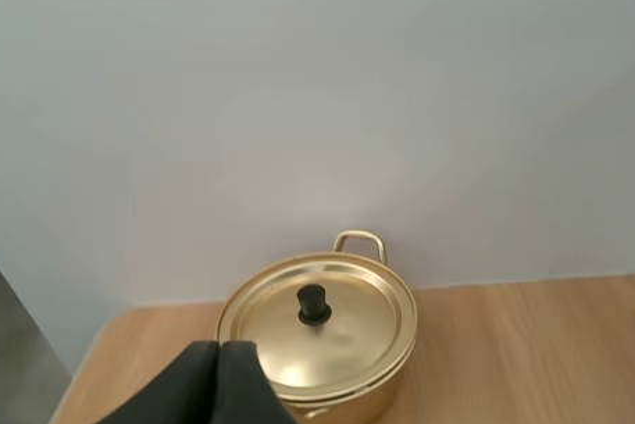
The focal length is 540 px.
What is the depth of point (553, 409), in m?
0.422
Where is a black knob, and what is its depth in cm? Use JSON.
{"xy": [313, 303], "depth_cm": 43.8}
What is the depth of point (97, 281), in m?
0.625
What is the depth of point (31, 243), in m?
0.602
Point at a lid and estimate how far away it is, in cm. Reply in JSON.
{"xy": [343, 337], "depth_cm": 42.9}
